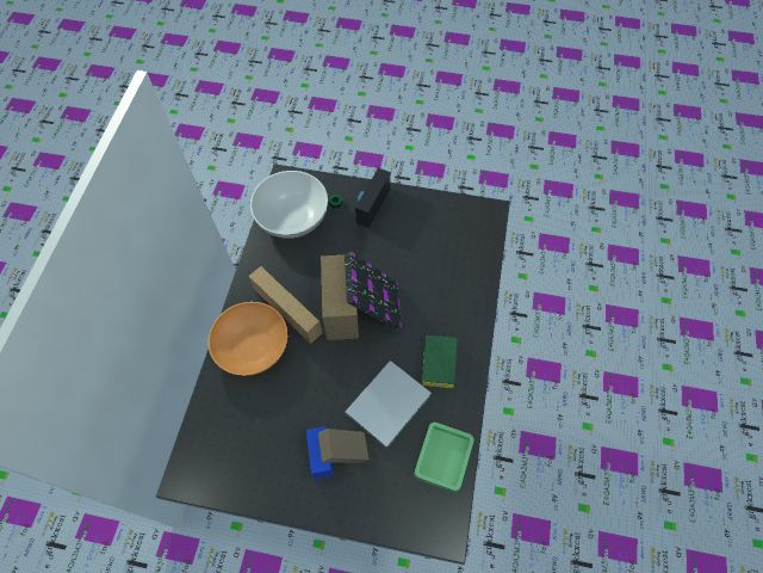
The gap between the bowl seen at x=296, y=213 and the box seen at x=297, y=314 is 7.8 cm.
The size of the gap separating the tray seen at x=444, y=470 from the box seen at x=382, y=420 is 3.4 cm.
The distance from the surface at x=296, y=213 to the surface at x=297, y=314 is 27.5 cm.
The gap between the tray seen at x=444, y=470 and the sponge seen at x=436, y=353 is 7.3 cm.
